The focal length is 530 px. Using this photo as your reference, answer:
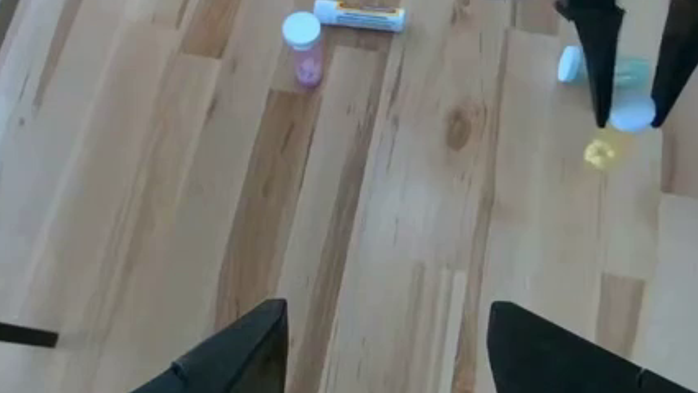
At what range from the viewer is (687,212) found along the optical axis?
0.391 metres

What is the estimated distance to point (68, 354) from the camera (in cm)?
36.5

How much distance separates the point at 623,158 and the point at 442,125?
0.458 ft

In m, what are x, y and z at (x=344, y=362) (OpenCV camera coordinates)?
(-0.004, 0.115, 0.361)

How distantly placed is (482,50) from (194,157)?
245 mm

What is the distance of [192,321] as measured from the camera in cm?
37.1

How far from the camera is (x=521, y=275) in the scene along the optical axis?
37.9 centimetres

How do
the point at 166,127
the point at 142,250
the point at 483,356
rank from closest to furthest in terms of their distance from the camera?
the point at 483,356, the point at 142,250, the point at 166,127

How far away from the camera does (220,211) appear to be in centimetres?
39.9

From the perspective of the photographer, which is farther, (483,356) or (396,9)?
(396,9)

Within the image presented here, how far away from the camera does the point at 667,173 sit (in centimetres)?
40.2

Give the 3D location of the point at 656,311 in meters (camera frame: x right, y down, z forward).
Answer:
(0.217, 0.081, 0.368)

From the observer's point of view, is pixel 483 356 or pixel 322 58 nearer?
pixel 483 356

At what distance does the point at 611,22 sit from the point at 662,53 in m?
0.040

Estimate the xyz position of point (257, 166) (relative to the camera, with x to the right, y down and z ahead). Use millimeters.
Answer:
(-70, -22, 410)

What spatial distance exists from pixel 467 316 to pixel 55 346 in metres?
0.291

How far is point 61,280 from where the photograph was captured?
1.254 feet

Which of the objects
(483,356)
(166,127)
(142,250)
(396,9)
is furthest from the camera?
(396,9)

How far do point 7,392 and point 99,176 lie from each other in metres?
0.165

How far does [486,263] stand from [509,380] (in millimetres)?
298

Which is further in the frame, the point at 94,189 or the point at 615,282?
the point at 94,189

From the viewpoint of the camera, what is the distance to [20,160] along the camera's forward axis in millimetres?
415

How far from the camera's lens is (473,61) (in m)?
0.437
